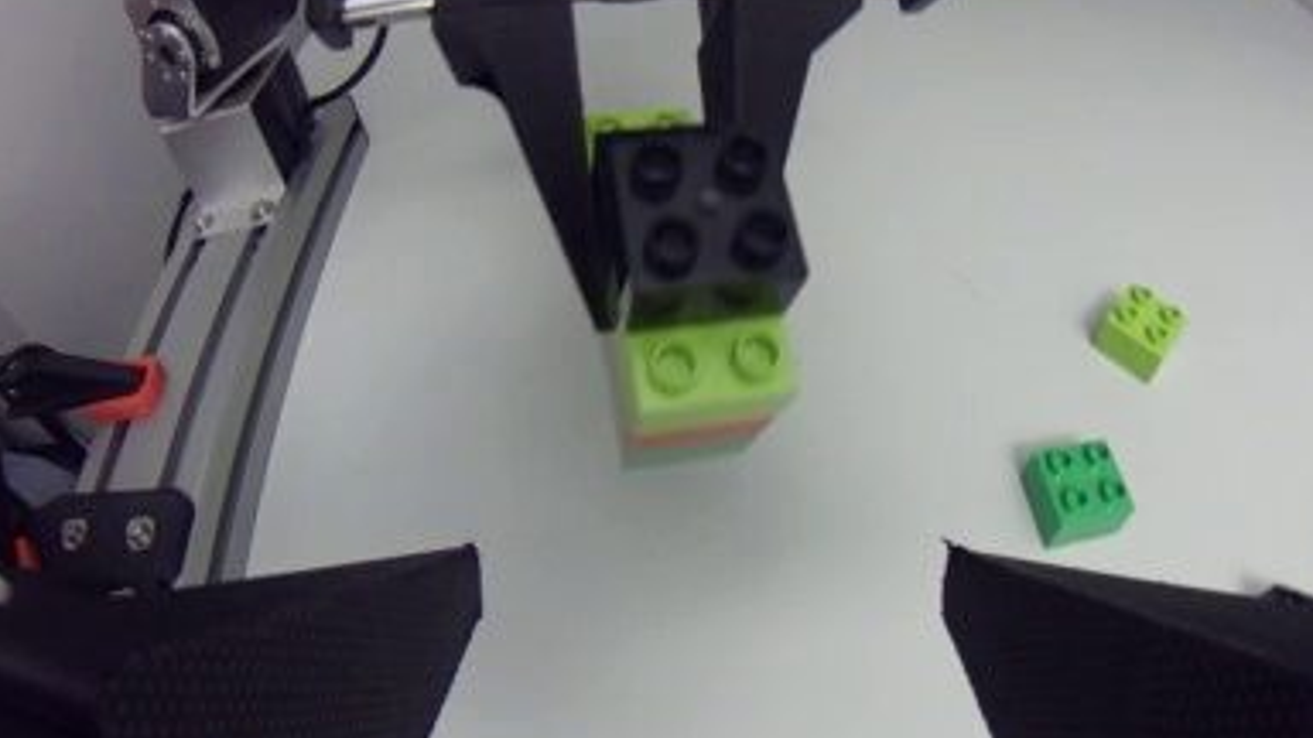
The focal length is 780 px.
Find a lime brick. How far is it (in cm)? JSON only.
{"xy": [709, 374], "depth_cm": 14.5}
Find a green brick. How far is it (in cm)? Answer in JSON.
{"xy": [1075, 480], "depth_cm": 25.4}
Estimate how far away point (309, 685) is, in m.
0.07
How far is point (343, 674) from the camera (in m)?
0.07
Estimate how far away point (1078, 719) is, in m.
0.07
